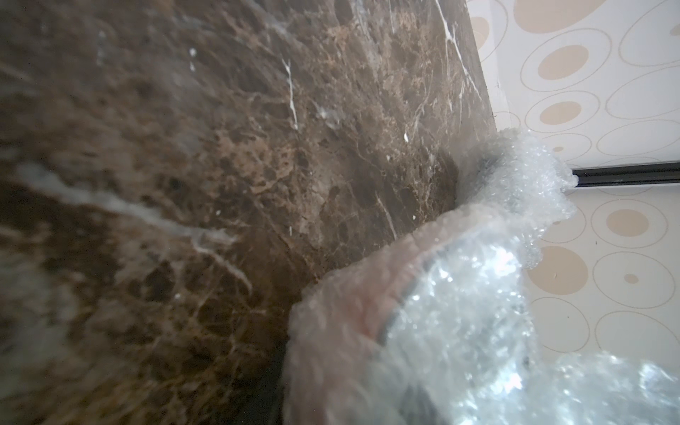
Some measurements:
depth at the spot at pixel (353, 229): 13 centimeters.
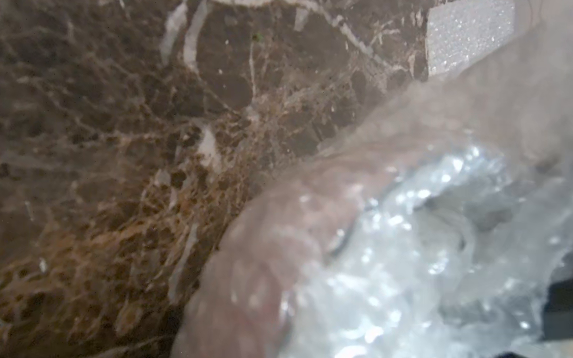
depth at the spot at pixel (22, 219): 7 centimeters.
